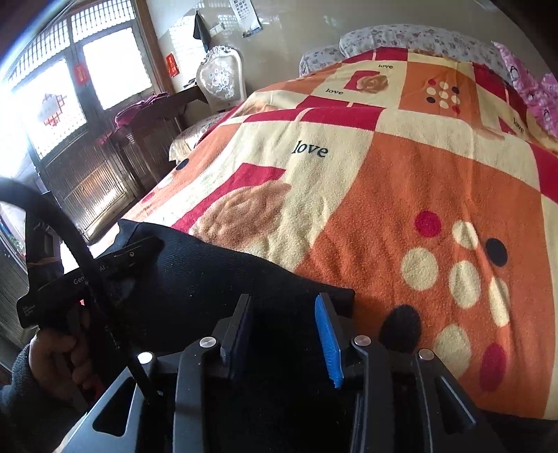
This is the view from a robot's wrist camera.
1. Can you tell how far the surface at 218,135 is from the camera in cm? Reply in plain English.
The surface at 218,135 appears at a camera distance of 39.3cm.
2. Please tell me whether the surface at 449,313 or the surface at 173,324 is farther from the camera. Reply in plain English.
Comparing how far the surface at 449,313 and the surface at 173,324 are from the camera, the farther is the surface at 173,324.
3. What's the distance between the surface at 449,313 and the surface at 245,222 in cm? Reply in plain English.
In the real scene, the surface at 449,313 and the surface at 245,222 are separated by 19.3cm, point to point.
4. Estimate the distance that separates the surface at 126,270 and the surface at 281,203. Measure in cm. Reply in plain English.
The Euclidean distance from the surface at 126,270 to the surface at 281,203 measures 17.1cm.
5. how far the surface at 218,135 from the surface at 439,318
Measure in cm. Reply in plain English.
Taking depth into account, the surface at 218,135 and the surface at 439,318 are 46.5cm apart.
